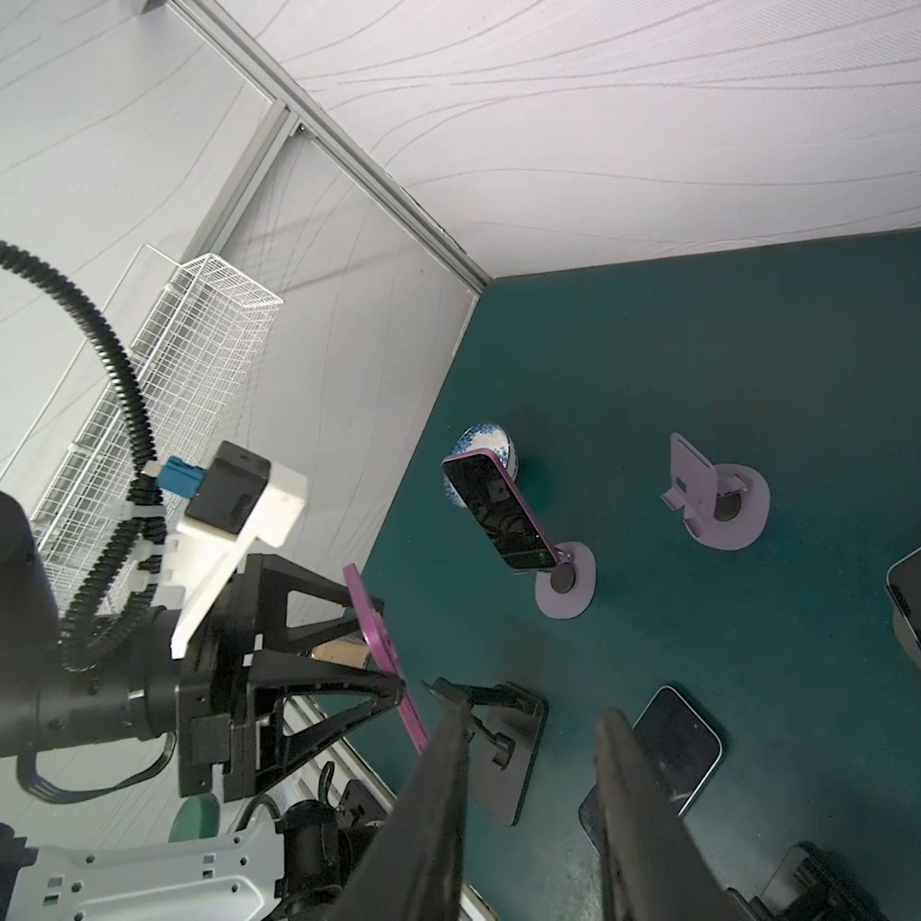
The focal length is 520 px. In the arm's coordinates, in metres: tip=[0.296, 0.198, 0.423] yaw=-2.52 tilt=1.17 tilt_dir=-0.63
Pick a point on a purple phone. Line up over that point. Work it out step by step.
Purple phone: pixel (476, 474)
Spot straight below the gripper: (866, 810)
Gap right in the picture ≈ -0.226 m
Gap up in the picture ≈ 0.250 m
Picture right, in the arm's axes = (cos(yaw), sin(yaw)) = (cos(-2.52), sin(-2.52)) = (-0.813, -0.582)
Picture up, in the arm's axes = (-sin(yaw), cos(yaw)) = (0.582, -0.813)
Move = gap right · picture right + gap up · picture up = -0.226 · (-0.813, -0.582) + 0.250 · (0.582, -0.813) = (0.329, -0.072) m
Target = tip + move = (0.296, 0.198) + (0.329, -0.072) = (0.625, 0.126) m
Length of the move = √(0.329² + (-0.072)²) = 0.337 m
Lined up already (within 0.02 m)? 0.337 ≥ 0.02, so no
